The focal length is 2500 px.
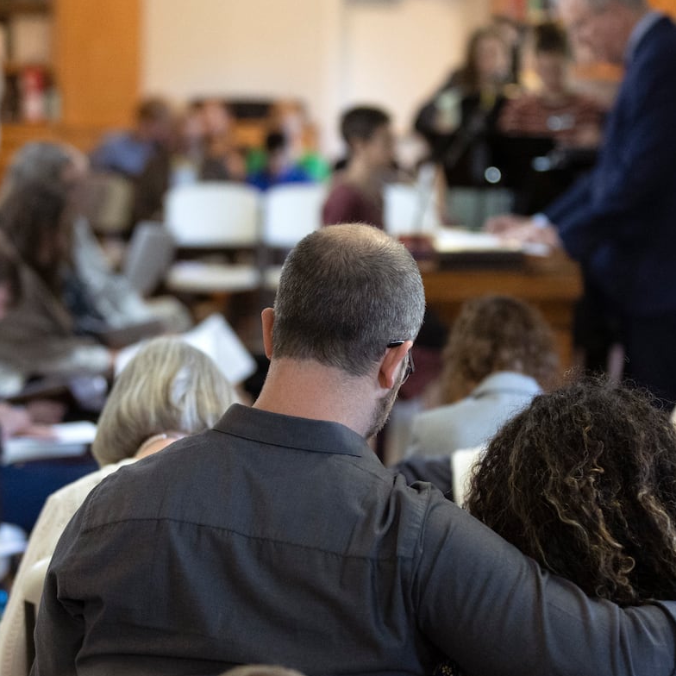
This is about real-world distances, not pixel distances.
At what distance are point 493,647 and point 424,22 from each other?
1886 centimetres

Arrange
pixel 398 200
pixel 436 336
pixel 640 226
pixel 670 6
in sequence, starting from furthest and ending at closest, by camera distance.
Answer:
pixel 670 6 > pixel 398 200 > pixel 436 336 > pixel 640 226

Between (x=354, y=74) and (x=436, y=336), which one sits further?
(x=354, y=74)

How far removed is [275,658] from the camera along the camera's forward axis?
8.53 ft

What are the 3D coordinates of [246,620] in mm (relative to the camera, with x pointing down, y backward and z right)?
(294, -2599, -96)

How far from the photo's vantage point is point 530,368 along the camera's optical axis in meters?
5.18

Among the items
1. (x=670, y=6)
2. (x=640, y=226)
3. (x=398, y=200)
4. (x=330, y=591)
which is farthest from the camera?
(x=670, y=6)

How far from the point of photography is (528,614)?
8.14ft

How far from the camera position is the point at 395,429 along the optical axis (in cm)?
932

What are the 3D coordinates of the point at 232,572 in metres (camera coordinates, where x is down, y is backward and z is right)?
(0.24, -2.60, -0.11)

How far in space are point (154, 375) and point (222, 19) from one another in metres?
17.0

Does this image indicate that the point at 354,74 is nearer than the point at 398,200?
No

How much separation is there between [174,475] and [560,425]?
0.42m

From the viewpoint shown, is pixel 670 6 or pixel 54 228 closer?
pixel 54 228

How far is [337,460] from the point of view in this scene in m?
2.66

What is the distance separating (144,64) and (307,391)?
1828 centimetres

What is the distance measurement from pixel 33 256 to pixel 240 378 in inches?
75.8

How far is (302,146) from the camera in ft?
65.9

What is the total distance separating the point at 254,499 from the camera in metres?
2.62

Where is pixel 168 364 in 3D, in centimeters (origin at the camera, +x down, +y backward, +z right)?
(4, -398, -27)

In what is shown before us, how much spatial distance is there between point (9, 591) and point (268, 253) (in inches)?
293

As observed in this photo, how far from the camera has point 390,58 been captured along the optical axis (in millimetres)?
21167

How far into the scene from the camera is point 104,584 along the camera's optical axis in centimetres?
267
